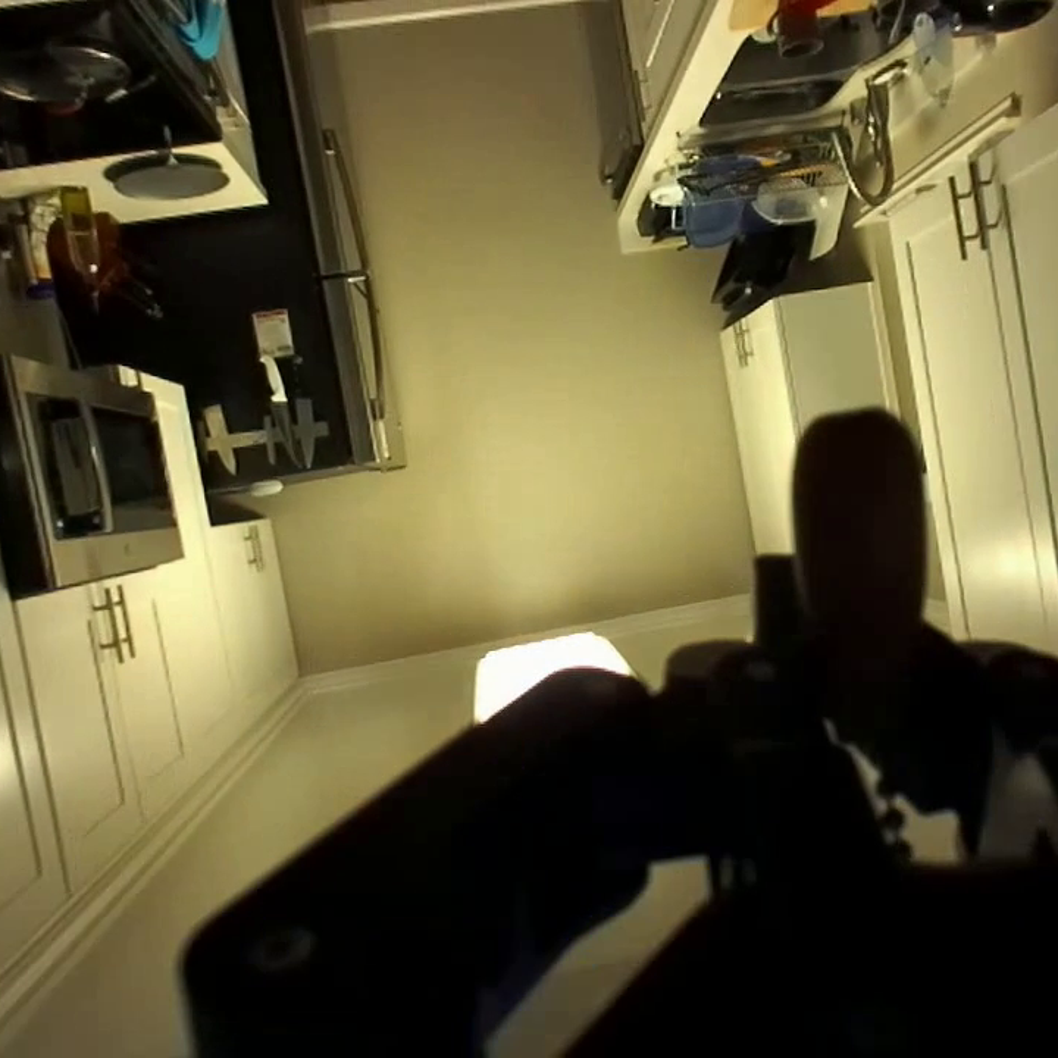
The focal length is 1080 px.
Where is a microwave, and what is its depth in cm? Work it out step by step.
Position in the image: (63, 423)
Endpoints: (57, 367), (96, 579)
Size in the image = √((96 - 57)² + (579 - 367)²) = 216 px
Physical size ≈ 40.3 cm
Distance = focal length · physical size / size in the image = 1080 · 40.3 / 216 = 201.5 cm
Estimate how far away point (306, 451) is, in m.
3.119
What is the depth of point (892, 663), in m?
0.125
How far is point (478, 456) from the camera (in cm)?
394.2
